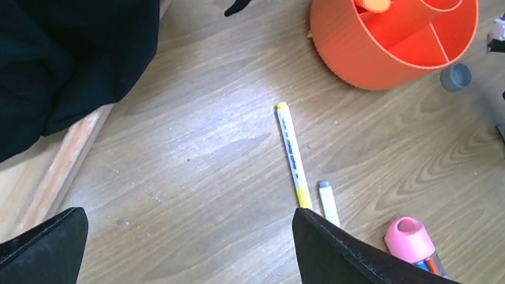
Measured against the claw, the yellow highlighter seen at (282, 109) lies right.
To grasp the organiser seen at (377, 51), the jaws have to slide right.
